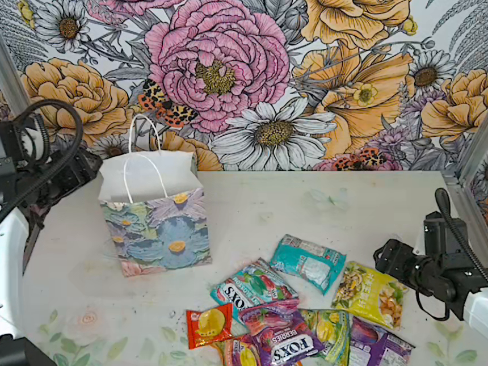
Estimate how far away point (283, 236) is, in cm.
109.0
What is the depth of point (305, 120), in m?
1.14
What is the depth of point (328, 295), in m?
0.99
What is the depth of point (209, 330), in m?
0.92
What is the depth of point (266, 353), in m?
0.85
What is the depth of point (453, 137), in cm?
118.5
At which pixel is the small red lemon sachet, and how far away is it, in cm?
(210, 326), 93.2 cm
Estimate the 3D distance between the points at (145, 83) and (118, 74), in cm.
6.6
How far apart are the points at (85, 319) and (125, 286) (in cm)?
11.2
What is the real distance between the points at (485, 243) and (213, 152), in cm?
76.7
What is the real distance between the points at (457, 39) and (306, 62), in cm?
33.8
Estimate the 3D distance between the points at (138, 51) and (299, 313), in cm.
69.3
